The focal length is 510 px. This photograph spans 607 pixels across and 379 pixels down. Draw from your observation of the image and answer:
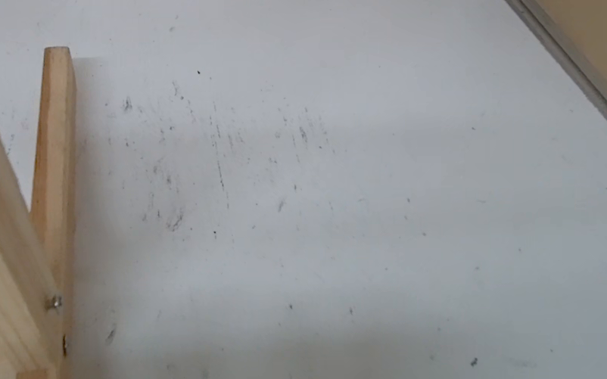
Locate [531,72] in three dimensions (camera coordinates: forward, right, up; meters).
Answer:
(0.327, 0.131, 0.066)

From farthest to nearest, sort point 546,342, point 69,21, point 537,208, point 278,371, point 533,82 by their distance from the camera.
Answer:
1. point 533,82
2. point 69,21
3. point 537,208
4. point 546,342
5. point 278,371

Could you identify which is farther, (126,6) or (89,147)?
(126,6)

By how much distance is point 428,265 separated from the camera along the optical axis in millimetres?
225

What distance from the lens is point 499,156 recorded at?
10.83 inches

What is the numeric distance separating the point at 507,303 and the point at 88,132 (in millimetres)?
193

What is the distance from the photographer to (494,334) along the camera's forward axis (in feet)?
0.698

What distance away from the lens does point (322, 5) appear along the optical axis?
1.107 ft

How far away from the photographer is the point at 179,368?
0.178 m

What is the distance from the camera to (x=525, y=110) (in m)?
0.302

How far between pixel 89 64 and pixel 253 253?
0.139 m

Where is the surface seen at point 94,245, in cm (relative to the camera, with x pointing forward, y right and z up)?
(19.7, -8.5, -2.1)

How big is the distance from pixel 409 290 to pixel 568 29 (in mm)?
300

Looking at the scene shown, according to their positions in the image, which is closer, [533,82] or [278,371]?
[278,371]

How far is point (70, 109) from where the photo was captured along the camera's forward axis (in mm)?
217

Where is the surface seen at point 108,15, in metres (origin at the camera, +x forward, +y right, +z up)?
(0.293, -0.121, 0.101)

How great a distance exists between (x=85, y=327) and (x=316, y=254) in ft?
0.312

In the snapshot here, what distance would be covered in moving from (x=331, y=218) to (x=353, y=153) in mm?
40

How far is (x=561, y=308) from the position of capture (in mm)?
226

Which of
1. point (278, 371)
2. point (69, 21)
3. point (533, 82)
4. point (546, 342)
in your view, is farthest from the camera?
point (533, 82)

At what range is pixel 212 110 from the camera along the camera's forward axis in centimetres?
25.6

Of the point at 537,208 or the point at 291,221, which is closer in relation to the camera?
the point at 291,221

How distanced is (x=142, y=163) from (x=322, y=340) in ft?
0.349
